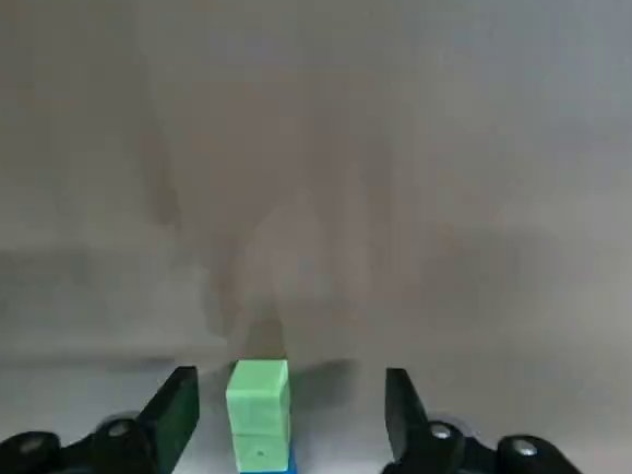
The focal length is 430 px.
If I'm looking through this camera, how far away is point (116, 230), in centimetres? 15.0cm
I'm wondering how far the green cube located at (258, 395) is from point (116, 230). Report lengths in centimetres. 7.6cm
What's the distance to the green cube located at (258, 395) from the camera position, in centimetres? 14.2cm
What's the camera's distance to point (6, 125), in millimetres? 139mm
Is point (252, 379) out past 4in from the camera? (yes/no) Yes
